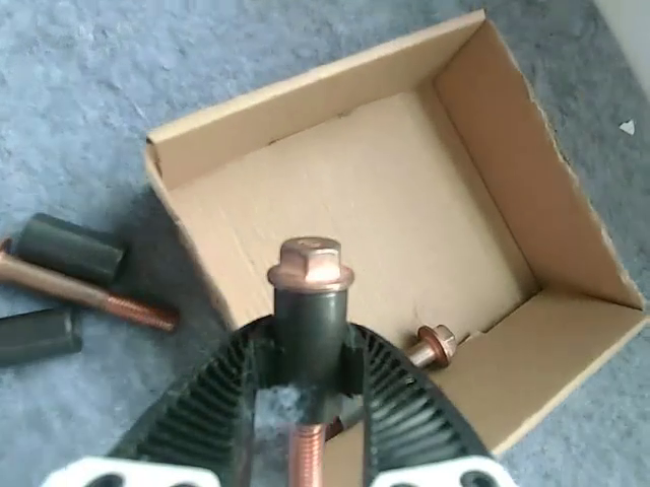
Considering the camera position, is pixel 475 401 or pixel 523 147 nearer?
pixel 475 401

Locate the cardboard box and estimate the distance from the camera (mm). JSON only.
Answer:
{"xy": [527, 194], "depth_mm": 220}

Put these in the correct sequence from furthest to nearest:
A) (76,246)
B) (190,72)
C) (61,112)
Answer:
(190,72), (61,112), (76,246)

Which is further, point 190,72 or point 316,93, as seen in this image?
point 190,72

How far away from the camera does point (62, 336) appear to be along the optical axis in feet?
0.52

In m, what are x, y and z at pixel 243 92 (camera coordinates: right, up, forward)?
(-0.043, 0.070, 0.213)

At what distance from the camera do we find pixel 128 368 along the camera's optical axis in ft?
0.58

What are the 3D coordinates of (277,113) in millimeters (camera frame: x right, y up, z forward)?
(-22, 50, 175)

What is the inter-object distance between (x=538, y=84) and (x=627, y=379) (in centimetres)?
17.4

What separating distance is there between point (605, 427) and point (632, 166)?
0.509 feet

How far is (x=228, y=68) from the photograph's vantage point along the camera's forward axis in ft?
0.70

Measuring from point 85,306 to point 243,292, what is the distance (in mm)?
59

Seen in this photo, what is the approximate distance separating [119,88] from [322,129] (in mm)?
89

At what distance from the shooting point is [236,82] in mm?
212

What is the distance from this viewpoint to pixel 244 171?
0.665 ft

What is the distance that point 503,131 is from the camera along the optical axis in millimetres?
215

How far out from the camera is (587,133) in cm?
27.6

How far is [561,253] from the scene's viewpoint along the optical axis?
0.719ft
